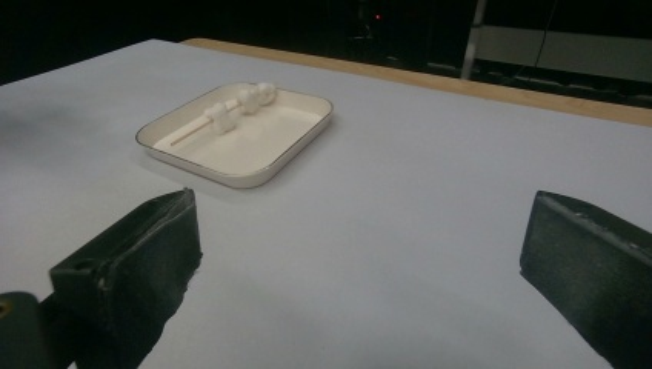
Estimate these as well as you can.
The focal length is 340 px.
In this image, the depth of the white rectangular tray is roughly 32 cm.
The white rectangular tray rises 2 cm from the table.
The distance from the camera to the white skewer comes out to 38 cm.
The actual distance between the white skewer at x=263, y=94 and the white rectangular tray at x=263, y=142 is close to 9 cm.
